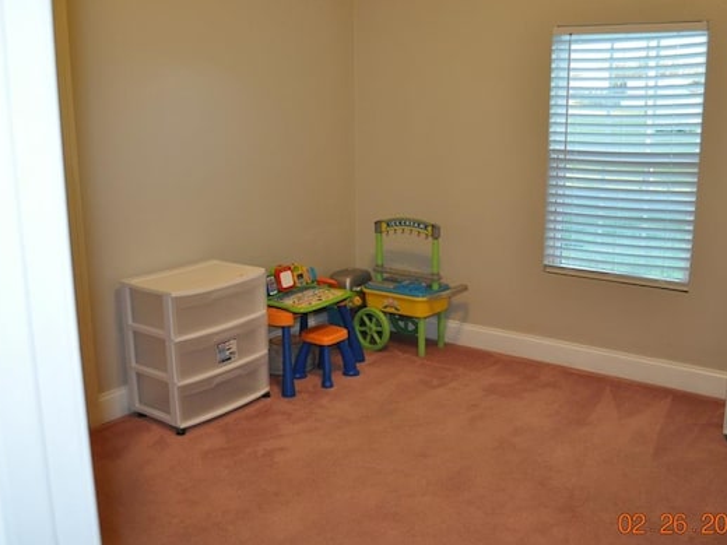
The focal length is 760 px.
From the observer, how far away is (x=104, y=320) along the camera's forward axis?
10.4 ft

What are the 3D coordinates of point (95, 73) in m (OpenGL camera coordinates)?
(-1.03, 0.77, -2.97)

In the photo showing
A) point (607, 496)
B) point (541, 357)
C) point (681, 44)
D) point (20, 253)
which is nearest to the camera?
point (20, 253)

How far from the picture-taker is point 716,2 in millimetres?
3048

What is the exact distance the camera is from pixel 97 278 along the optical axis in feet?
10.2

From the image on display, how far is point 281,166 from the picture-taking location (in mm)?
3821

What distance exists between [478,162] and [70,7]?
1.97 meters

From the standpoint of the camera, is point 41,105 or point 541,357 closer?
point 41,105

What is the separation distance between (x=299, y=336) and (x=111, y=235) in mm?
1004

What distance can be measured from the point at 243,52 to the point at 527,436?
2.13 meters

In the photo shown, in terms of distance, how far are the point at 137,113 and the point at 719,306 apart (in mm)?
2602

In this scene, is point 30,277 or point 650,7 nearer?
point 30,277

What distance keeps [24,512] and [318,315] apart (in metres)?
3.64

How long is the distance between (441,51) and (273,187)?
1094 millimetres

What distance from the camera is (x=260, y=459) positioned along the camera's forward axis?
2825mm

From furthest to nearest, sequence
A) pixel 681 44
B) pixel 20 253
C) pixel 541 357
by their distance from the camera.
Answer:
pixel 541 357 > pixel 681 44 > pixel 20 253

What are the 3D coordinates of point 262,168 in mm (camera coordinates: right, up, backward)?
(-491, 506, -3713)

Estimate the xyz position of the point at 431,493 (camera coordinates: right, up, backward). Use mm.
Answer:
(230, -749, -2561)

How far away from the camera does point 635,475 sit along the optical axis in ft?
8.74

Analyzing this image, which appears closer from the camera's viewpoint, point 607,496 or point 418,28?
point 607,496

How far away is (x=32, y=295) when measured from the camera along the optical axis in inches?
18.4

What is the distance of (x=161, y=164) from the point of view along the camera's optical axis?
10.7 ft

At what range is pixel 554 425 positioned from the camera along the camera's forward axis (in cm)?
307
